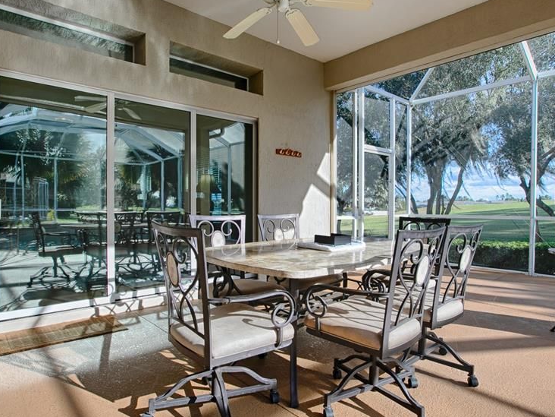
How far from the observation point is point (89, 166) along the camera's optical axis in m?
3.76

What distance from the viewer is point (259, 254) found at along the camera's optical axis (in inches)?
93.8

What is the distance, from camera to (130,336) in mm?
3109

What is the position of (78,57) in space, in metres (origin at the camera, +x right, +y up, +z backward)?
(-1.92, 1.46, -3.62)

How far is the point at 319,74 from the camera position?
5878 millimetres

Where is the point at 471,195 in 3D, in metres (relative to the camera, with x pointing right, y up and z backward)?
(3.80, 0.25, -6.90)

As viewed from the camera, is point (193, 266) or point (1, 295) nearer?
point (1, 295)

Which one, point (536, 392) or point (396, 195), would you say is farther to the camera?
point (396, 195)

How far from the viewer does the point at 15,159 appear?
133 inches

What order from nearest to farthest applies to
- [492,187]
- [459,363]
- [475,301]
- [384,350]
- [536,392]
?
[384,350] → [536,392] → [459,363] → [475,301] → [492,187]

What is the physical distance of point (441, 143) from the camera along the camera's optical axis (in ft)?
23.8

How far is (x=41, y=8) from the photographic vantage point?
3.57 m

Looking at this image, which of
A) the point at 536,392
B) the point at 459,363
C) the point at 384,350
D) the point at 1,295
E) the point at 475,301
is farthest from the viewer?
the point at 475,301

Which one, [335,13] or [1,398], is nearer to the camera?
[1,398]

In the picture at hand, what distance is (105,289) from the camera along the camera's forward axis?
12.8ft

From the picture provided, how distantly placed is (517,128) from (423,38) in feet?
10.3

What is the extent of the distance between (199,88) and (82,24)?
1301 millimetres

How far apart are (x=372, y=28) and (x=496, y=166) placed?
3.85 metres

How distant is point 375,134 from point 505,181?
2573mm

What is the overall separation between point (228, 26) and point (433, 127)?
465 cm

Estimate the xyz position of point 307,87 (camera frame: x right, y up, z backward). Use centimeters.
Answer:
(48, 189, -570)

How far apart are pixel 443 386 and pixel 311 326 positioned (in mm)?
956

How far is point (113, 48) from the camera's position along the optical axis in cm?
409
